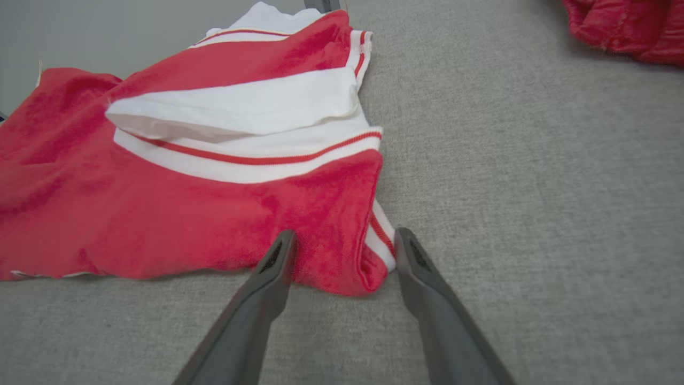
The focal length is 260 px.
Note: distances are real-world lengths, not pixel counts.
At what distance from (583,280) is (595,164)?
1.96 inches

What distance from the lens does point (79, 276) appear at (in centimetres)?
12.9

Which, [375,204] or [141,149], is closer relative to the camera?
[375,204]

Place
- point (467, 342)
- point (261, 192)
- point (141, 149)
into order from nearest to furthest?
point (467, 342)
point (261, 192)
point (141, 149)

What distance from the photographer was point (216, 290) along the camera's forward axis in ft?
0.35

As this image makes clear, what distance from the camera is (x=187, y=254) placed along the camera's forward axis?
0.11 m

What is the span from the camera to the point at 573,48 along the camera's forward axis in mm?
141

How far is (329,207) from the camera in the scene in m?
0.10

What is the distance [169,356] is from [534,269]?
137 mm

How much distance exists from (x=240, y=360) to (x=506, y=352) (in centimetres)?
7.4

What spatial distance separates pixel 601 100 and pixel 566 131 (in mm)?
29

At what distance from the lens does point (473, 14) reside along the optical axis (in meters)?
0.18

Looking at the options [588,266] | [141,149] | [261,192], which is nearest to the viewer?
[588,266]

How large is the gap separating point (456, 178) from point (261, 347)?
0.309 feet

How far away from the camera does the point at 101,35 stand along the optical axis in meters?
0.55

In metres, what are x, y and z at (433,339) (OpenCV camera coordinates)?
(0.023, 0.038, 0.067)

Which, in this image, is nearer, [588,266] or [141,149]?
[588,266]

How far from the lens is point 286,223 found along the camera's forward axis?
0.11 m

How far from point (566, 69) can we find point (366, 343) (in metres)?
0.17

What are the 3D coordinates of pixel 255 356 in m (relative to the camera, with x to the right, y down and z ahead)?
(-0.022, 0.042, 0.067)

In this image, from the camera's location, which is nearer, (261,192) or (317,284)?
(317,284)

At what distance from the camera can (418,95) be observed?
0.14 meters

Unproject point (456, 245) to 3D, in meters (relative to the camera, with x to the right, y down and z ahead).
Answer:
(0.042, 0.020, 0.096)
